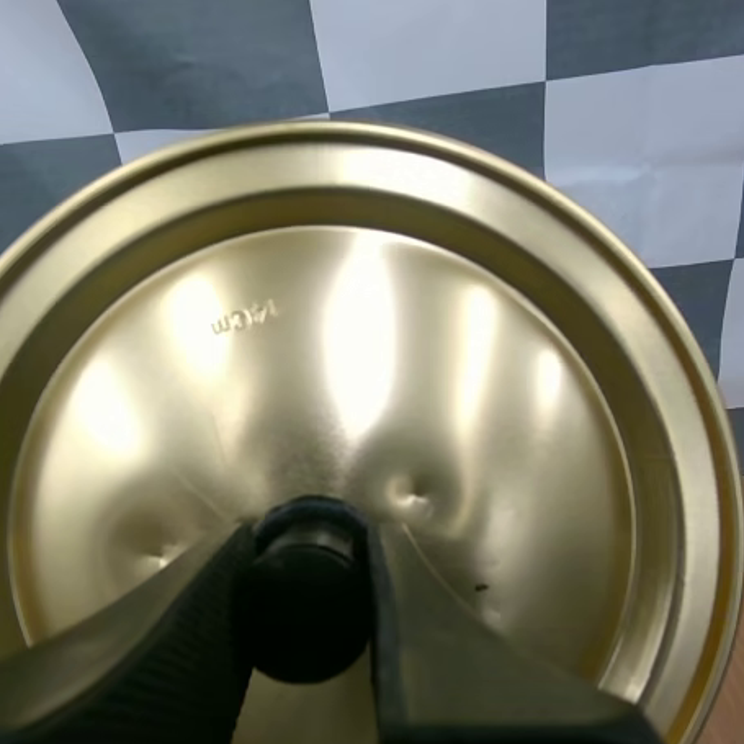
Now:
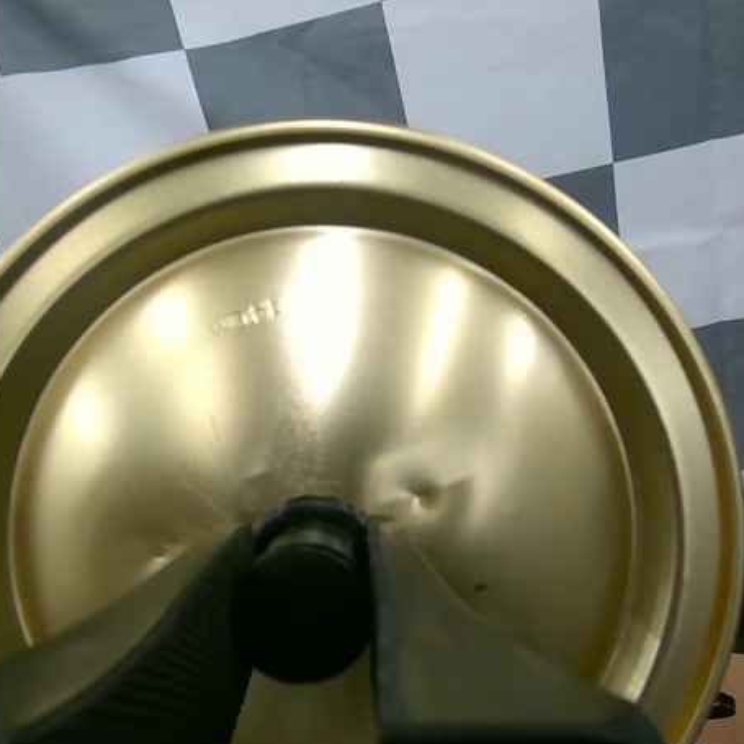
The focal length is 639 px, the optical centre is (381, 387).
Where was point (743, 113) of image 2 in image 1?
[689, 38]
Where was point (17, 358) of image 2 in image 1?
moved
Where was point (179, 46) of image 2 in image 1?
out of view
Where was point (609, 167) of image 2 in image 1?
[541, 86]
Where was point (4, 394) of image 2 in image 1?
moved
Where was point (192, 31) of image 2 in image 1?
out of view
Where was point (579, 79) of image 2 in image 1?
out of view
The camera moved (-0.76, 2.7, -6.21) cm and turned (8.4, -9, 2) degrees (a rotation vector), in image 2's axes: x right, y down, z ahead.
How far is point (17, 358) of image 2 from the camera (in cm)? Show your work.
Match in image 1: it moved, so can't triangulate
Depth: about 14.4 cm
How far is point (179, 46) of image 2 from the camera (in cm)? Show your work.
Match in image 1: out of view, so can't triangulate
Depth: about 49.2 cm
